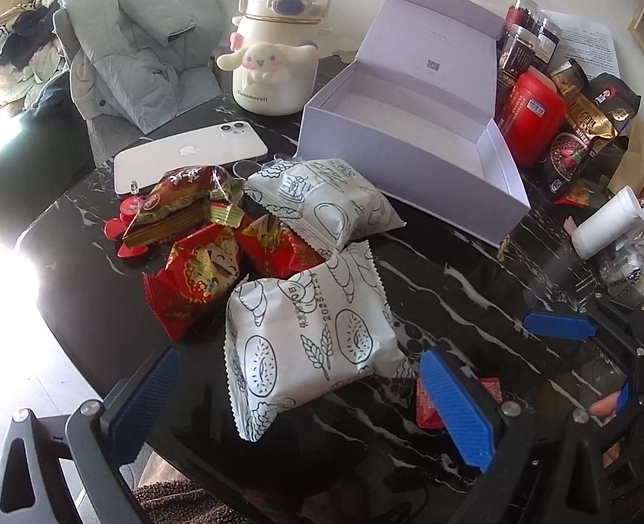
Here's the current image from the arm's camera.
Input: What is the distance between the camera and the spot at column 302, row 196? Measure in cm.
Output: 17.0 cm
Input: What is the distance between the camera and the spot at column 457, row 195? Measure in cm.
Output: 23.3 cm
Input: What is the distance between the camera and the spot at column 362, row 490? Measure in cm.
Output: 12.4 cm
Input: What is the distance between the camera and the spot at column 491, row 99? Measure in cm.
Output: 33.9 cm
